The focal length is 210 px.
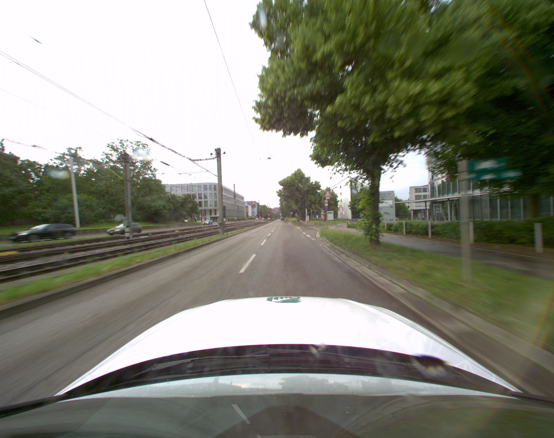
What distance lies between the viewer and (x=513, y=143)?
7239mm

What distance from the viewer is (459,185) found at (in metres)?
3.77

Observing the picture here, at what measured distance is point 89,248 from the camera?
12.5m

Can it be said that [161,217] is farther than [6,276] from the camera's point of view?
Yes

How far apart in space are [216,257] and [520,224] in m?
11.7

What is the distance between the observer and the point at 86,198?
3234cm

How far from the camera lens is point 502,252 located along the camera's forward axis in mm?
7353

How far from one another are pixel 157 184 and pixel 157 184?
390mm

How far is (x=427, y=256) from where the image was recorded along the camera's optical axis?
251 inches

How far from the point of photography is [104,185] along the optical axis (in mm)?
40337

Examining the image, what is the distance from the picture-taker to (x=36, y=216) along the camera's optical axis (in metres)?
29.0

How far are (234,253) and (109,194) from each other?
39358 millimetres

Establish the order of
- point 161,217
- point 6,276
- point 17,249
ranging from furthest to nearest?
point 161,217, point 17,249, point 6,276

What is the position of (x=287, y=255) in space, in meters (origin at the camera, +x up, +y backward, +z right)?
(-1.53, -8.62, 0.28)

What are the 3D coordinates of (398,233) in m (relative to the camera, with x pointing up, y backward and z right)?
(-1.17, -15.21, 8.64)

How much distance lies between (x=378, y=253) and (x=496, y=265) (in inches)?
116

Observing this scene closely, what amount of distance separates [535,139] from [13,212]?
158 ft

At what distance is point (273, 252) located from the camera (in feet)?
31.5

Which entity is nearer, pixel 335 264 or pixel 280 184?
pixel 335 264

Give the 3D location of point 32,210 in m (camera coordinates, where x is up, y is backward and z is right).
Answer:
(1.14, -34.28, -41.03)

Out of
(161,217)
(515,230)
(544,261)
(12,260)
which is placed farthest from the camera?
(161,217)

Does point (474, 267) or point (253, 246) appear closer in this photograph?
point (474, 267)

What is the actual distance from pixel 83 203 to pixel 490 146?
44.8m
